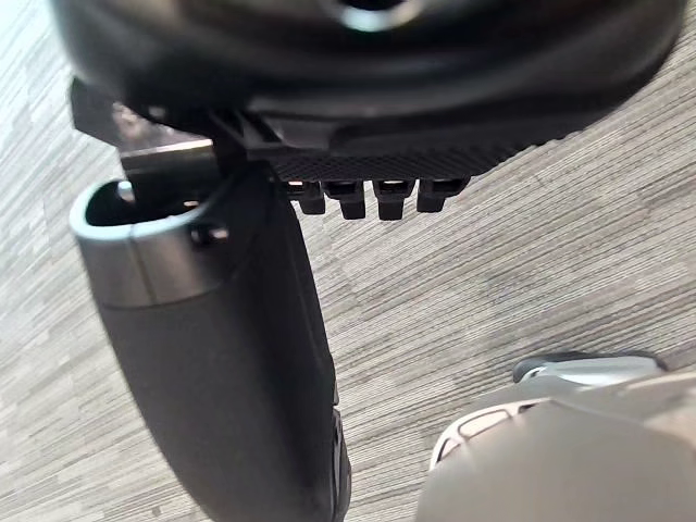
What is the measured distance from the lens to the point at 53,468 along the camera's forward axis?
3.107 feet

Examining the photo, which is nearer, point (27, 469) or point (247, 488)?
point (247, 488)

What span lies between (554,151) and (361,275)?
390 mm

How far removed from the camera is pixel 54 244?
1.031 meters

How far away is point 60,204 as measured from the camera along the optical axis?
40.85 inches

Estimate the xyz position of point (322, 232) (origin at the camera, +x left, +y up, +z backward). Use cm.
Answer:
(7.1, 6.9, -68.6)

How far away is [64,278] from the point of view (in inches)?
39.09

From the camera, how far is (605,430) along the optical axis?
134mm

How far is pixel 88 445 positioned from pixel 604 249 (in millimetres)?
1306

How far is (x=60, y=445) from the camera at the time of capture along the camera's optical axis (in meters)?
0.940

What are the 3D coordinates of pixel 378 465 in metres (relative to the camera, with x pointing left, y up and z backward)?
(-0.042, -0.374, -0.607)

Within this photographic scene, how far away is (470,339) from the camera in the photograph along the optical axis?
1.830 feet

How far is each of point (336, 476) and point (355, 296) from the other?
562 mm

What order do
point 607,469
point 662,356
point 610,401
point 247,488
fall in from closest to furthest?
point 247,488 < point 607,469 < point 610,401 < point 662,356

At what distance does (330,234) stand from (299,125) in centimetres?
63.4

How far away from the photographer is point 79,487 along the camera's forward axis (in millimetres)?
897

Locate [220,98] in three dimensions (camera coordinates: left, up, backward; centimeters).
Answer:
(1.8, 2.2, -4.3)

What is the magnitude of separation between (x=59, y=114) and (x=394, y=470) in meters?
1.491

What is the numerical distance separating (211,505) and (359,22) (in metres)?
0.081

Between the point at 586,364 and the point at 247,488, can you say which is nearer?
the point at 247,488

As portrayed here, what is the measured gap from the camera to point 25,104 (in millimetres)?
1197

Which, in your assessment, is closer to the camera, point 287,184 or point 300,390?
point 300,390

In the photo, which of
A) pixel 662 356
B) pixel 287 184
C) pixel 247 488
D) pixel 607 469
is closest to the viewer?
pixel 247 488
